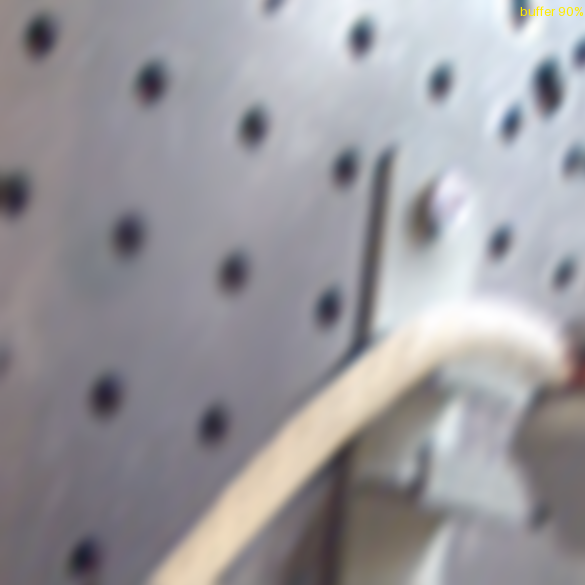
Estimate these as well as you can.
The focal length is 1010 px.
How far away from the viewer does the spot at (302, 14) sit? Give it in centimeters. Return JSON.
{"result_cm": 22.4}

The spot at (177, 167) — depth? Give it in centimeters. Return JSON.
{"result_cm": 20.6}

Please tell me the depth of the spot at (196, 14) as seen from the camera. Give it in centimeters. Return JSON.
{"result_cm": 20.9}

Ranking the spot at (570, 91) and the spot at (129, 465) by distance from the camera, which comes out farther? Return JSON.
{"result": "spot at (570, 91)"}

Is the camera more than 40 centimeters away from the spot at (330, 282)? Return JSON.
{"result": false}

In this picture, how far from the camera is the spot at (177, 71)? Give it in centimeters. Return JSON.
{"result_cm": 20.7}

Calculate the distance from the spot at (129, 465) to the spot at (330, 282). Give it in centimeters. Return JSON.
{"result_cm": 5.6}

